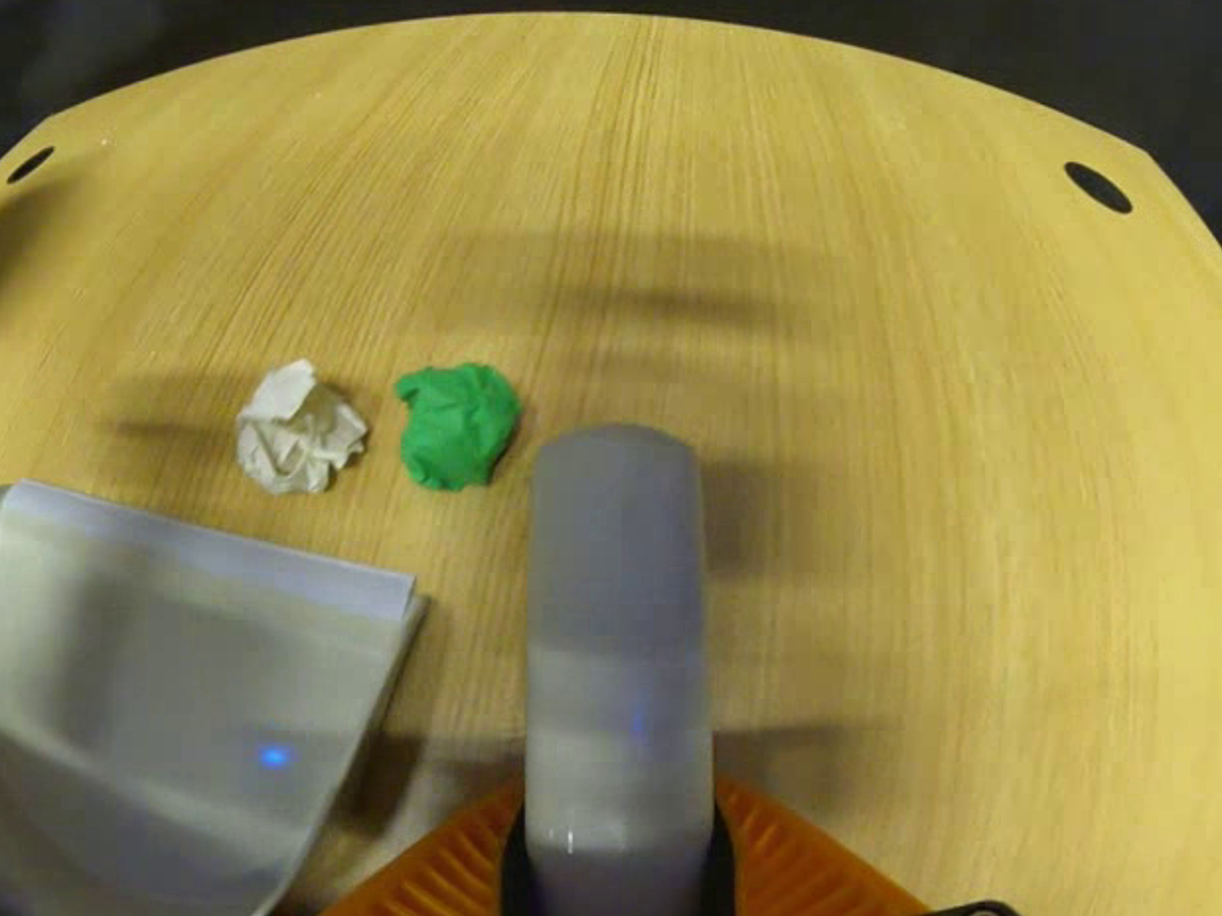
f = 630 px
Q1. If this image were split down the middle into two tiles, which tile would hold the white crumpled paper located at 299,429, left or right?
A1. left

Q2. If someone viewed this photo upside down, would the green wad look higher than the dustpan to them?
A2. no

